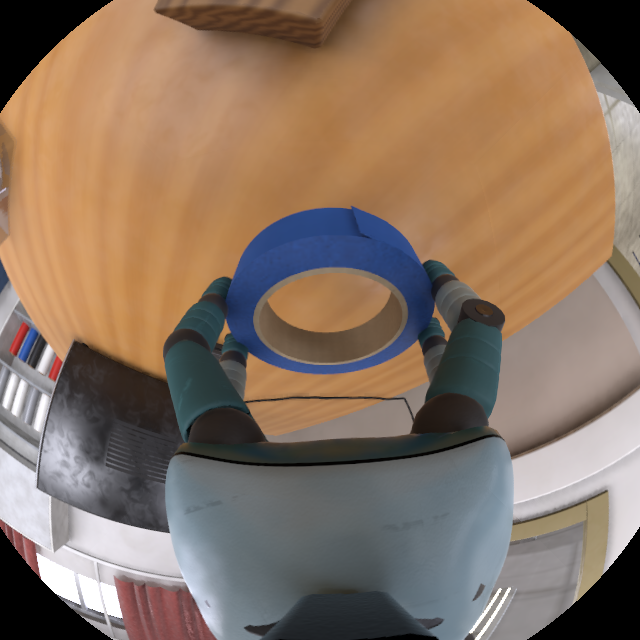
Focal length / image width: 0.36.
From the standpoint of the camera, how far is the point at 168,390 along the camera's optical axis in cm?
46.4

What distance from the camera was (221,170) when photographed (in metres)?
0.142

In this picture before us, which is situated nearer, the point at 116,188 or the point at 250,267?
the point at 250,267

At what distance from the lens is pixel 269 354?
14.1 centimetres

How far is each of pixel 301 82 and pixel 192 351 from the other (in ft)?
0.564

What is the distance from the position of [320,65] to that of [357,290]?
222 mm

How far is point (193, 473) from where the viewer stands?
2.9 cm

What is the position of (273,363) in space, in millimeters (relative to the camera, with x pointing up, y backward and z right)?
(-29, -150, -31)

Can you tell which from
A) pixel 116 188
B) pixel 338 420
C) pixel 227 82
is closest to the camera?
pixel 227 82

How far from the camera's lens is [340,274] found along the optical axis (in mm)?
236

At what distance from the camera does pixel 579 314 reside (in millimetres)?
281

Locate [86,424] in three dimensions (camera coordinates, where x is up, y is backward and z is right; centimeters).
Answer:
(-22.6, -27.2, -50.5)

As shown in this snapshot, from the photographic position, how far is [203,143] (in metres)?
0.121

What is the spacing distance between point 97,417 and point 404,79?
69.8cm

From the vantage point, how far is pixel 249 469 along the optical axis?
3.1 centimetres

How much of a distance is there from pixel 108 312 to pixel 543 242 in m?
0.647

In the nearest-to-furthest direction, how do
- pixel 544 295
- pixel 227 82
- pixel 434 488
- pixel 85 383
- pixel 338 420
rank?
pixel 434 488
pixel 227 82
pixel 544 295
pixel 85 383
pixel 338 420

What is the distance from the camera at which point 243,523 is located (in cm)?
2.3

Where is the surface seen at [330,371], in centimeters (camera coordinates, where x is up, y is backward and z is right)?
(-3.7, -16.1, 0.8)

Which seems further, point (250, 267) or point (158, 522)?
point (158, 522)

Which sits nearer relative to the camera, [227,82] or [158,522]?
[227,82]

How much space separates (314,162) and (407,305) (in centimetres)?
12.6

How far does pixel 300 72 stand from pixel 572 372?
653 millimetres
